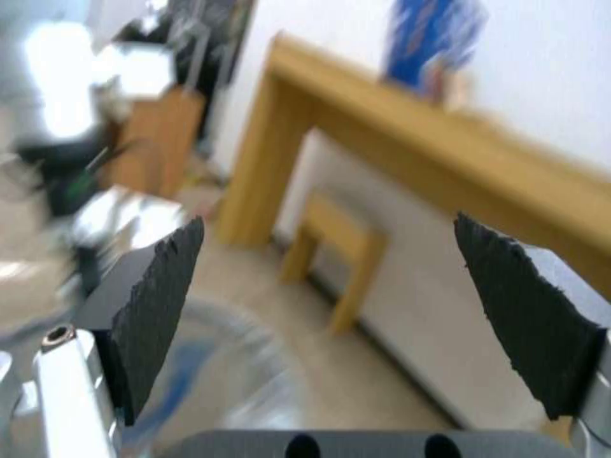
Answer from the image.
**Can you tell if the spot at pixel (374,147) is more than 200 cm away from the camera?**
no

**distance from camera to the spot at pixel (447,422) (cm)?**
Estimated at 131.4 cm.

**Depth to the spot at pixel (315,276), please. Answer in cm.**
The depth is 177.7 cm.

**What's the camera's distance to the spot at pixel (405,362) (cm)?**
146.6 cm, roughly.

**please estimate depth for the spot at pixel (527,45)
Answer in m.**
The depth is 1.198 m.

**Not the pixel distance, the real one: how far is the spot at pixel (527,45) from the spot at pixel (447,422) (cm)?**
Estimated: 119.1 cm.

